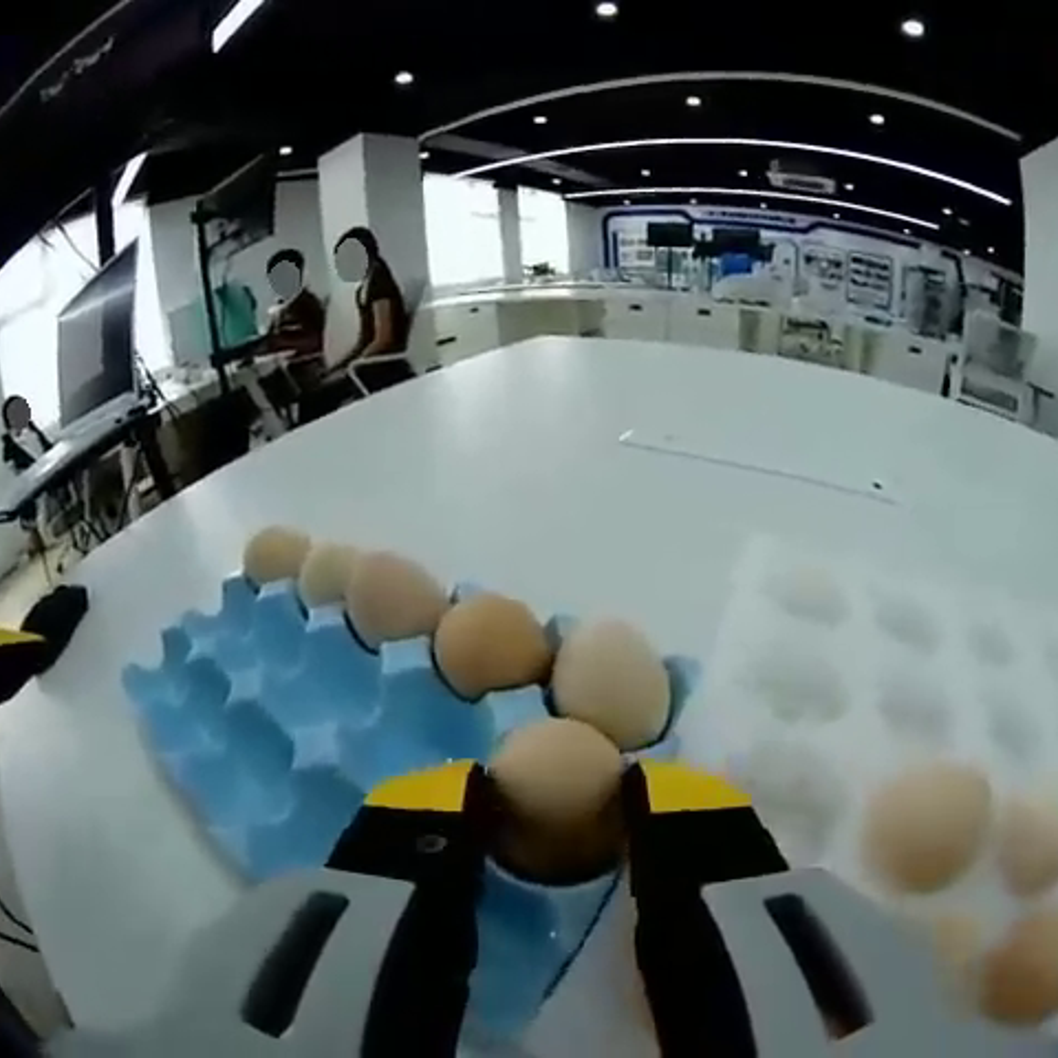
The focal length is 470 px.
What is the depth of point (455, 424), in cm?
51.6
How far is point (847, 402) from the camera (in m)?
0.564
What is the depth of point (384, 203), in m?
3.347
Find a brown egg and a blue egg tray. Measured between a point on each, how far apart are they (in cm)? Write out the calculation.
Brown egg: at (492, 644), depth ≈ 15.6 cm
Blue egg tray: at (272, 715), depth ≈ 14.3 cm
Difference across the image ≈ 9.0 cm
Depth difference = 15.6 − 14.3 = 1.3 cm
Straight-line distance = √(difference across the image² + depth difference²) = √(9.0² + 1.3²) = 9.1 cm
